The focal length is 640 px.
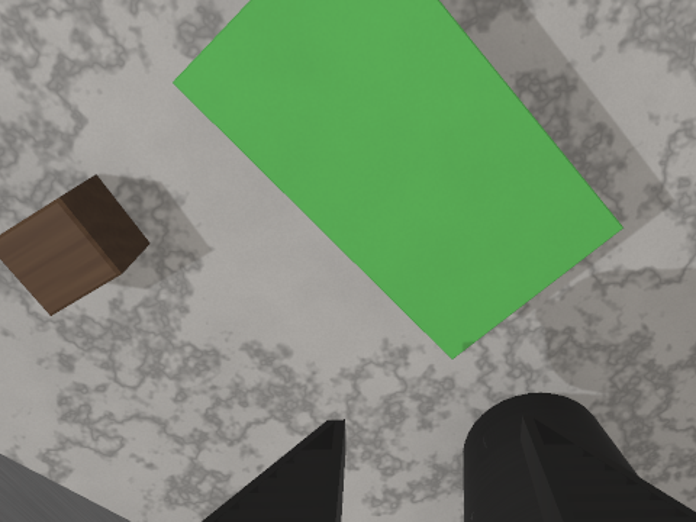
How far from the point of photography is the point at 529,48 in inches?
6.98

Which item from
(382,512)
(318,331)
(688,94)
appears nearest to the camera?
(688,94)

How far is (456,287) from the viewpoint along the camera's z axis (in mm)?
167

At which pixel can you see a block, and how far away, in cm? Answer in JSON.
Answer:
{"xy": [402, 154], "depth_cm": 15.4}

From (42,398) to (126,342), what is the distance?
3.9 centimetres

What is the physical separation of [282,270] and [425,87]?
83 millimetres

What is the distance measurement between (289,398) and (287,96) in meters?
0.114

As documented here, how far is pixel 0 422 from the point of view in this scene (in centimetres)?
23.4

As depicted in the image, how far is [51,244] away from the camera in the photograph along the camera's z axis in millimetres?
178

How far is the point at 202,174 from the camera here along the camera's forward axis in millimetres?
196

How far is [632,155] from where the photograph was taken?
0.187m

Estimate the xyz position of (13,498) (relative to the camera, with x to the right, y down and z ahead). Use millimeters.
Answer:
(-124, 89, 247)

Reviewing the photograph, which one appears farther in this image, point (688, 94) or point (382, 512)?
point (382, 512)

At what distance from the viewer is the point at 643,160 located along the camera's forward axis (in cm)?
18.8

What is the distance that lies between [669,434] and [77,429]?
0.697 ft

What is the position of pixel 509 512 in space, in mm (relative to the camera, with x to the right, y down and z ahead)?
(44, 69, 172)

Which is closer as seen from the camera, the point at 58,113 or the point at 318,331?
the point at 58,113

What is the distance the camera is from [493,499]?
18.2cm
